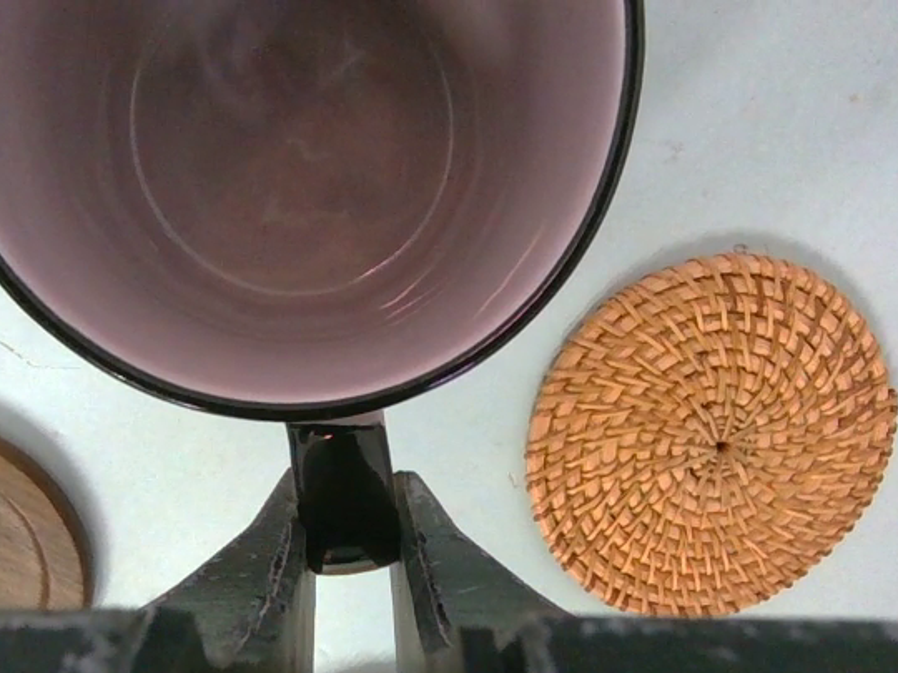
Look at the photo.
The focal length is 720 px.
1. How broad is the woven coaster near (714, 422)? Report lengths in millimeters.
105 mm.
